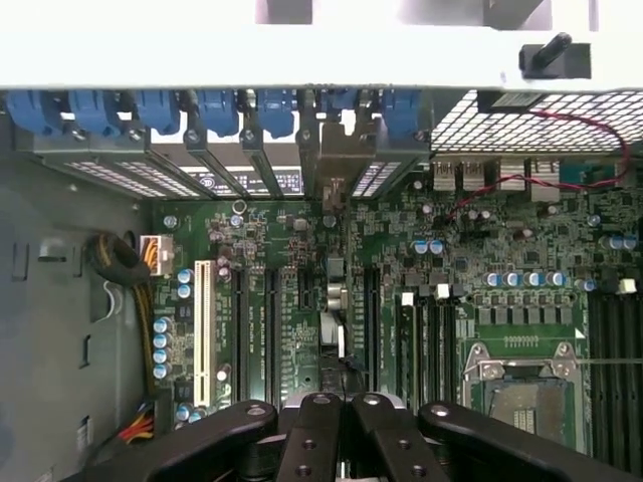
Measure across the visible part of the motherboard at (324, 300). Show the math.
Actual span ≈ 30.3 cm
Endpoints: (156, 290), (636, 320)
Span in the image = √((636 - 156)² + (320 - 290)²) = 481 px
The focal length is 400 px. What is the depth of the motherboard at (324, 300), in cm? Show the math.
Distance = focal length × actual span / span in the image = 400 × 30.3 / 481 = 25.2 cm
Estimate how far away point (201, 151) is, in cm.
14.5
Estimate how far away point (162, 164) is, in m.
0.16
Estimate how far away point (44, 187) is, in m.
0.16
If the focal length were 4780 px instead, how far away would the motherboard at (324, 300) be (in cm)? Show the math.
Distance = focal length × actual span / span in the image = 4780 × 30.3 / 481 = 301.1 cm
